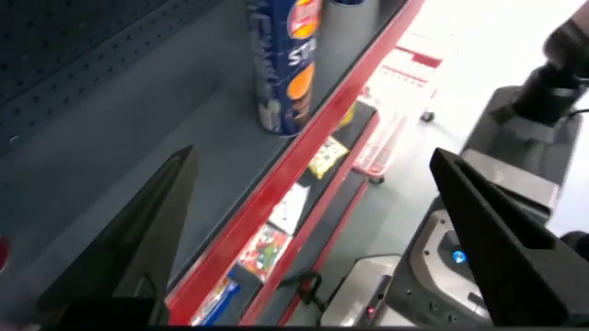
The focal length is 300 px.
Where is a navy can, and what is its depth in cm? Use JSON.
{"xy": [282, 18], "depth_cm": 26.3}
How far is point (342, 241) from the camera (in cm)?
128.5
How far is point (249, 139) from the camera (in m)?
0.391
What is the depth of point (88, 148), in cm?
38.8
